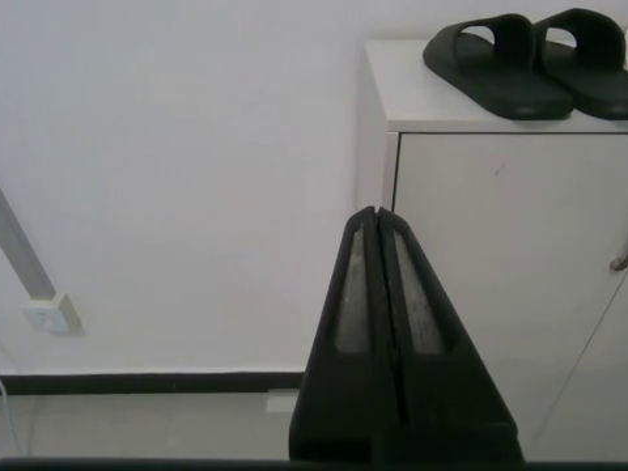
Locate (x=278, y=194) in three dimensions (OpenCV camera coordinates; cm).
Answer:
(-5.5, -6.2, 65.1)

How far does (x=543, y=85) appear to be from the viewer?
1.043 ft

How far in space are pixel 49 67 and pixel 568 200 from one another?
2.011 ft

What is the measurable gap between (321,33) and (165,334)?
2.022ft

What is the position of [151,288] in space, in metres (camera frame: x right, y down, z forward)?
(-0.288, 0.094, 0.768)

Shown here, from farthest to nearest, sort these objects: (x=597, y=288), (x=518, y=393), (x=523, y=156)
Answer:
(x=518, y=393), (x=597, y=288), (x=523, y=156)

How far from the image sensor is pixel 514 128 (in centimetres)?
30.1

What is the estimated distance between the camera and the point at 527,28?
14.31 inches

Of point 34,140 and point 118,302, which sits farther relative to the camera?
point 118,302

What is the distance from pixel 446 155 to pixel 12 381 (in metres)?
1.018

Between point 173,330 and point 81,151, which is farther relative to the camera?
point 173,330

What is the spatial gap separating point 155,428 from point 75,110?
0.639 m

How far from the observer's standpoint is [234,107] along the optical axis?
58.0cm

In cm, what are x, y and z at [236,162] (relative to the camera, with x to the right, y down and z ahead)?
(-11.3, -10.5, 62.5)

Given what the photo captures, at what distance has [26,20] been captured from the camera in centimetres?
52.4

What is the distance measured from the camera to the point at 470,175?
0.322 m

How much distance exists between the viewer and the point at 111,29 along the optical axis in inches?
20.77

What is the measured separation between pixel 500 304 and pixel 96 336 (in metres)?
0.757

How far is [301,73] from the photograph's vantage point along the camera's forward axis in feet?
1.818

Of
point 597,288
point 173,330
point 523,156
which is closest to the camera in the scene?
point 523,156

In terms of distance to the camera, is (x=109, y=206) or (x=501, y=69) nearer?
(x=501, y=69)

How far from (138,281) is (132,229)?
0.371 feet

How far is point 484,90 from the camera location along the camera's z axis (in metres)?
0.311
